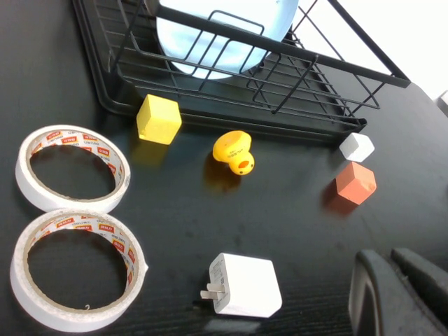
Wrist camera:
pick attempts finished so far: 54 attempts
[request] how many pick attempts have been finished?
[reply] 54 attempts have been finished so far.
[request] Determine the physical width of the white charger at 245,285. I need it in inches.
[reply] ~2.4 inches
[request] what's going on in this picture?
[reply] a dark tabletop holds two rolls of tape, a little duck, some small blocks, a white plug-like cube and a black wire rack with a pale blue dish in it.
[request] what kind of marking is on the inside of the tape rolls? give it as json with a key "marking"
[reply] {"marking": "repeated red and white printed labels"}
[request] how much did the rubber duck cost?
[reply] i can't tell what the duck cost from a photo.
